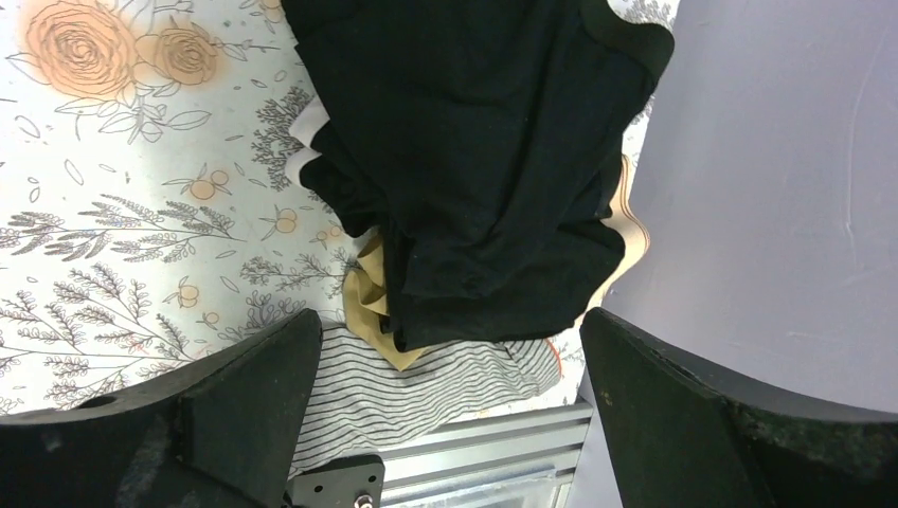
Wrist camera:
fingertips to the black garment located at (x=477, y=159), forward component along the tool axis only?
Close to 4.8 inches.
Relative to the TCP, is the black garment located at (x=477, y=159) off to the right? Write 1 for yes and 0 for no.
1
